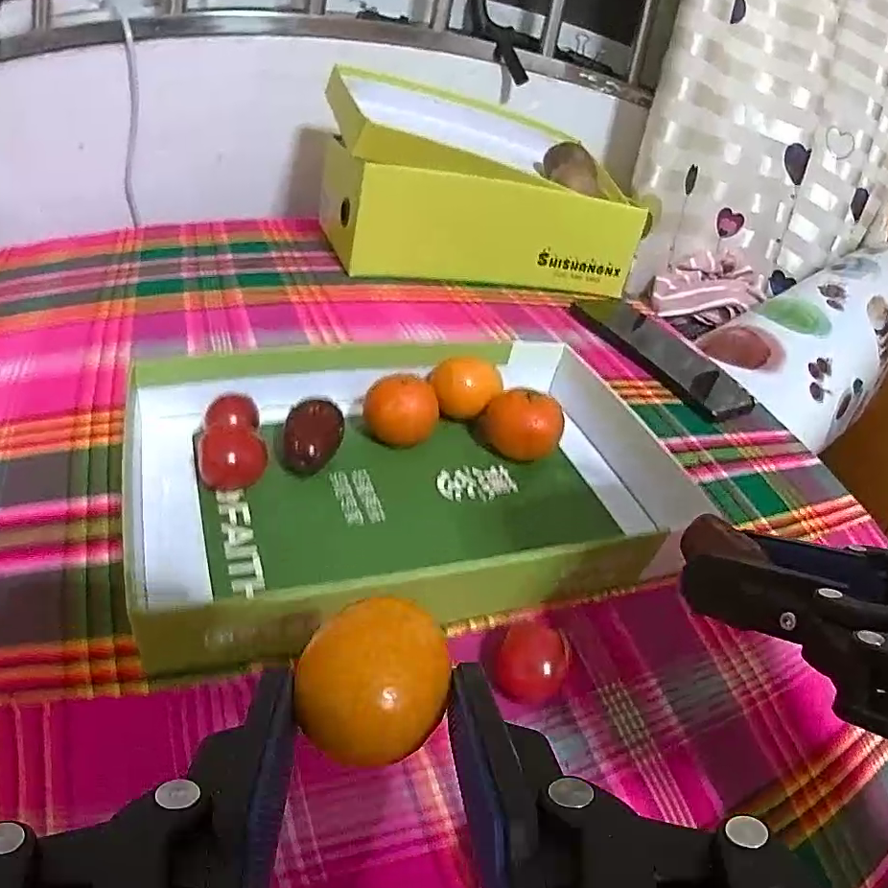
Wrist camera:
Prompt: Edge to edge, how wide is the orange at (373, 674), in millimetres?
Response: 30 millimetres

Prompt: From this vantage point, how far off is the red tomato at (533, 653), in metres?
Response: 0.193 metres

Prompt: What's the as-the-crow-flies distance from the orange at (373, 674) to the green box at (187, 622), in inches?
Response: 3.4 inches

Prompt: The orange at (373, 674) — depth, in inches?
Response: 4.2 inches

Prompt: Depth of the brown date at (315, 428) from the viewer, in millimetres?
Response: 261 millimetres

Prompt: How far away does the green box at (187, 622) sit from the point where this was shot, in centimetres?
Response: 17.3 centimetres

